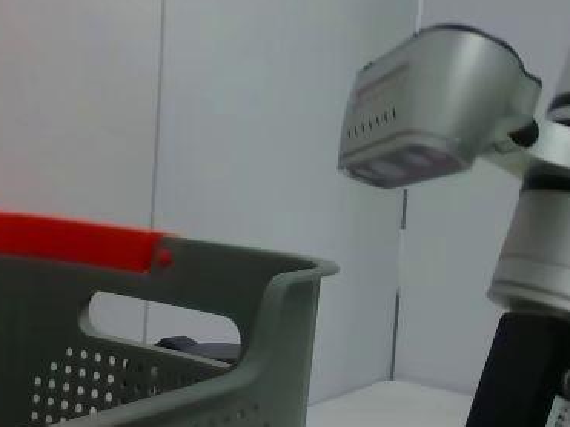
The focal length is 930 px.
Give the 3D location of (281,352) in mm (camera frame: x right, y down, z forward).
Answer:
(-1, 58, 391)

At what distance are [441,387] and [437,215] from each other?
7.10 inches

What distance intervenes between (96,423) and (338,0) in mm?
630

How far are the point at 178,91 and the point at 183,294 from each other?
23.6cm

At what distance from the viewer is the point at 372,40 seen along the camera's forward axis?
91.2cm

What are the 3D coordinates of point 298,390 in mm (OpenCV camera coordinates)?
(6, 77, 410)

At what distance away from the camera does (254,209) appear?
78.3 cm

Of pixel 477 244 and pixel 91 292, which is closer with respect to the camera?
pixel 91 292

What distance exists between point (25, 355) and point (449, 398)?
0.525m

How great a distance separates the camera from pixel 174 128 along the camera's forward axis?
693 mm

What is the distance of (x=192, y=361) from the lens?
49.4cm

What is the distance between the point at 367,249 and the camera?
37.33 inches

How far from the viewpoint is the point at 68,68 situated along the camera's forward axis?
0.606 meters

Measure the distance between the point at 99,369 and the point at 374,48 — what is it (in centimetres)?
50.2

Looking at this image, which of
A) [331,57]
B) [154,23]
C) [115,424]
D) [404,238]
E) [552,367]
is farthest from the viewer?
[404,238]

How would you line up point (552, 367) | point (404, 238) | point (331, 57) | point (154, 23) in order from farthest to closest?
point (404, 238)
point (331, 57)
point (154, 23)
point (552, 367)

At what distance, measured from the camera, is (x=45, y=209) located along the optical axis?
0.604 meters

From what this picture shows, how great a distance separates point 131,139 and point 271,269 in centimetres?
23.6

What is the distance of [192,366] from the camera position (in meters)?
0.493

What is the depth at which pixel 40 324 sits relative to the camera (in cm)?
54.6

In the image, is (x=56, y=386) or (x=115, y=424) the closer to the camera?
(x=115, y=424)

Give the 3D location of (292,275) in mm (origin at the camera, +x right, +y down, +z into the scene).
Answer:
(3, 26, 386)

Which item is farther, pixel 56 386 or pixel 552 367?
pixel 56 386
